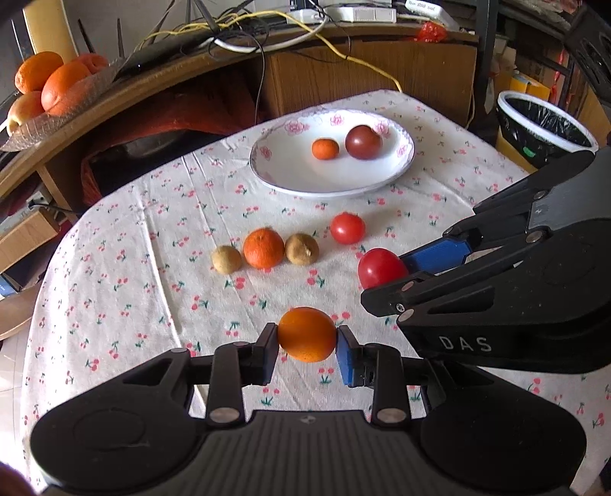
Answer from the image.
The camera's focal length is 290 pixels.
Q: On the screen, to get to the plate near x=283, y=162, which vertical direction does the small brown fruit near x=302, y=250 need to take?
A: up
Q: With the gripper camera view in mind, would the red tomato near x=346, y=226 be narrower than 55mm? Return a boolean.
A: True
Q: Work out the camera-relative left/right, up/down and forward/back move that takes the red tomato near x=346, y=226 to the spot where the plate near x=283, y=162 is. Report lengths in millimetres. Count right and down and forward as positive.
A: (-61, -88, 86)
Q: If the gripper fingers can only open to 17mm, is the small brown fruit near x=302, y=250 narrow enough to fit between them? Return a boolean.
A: False
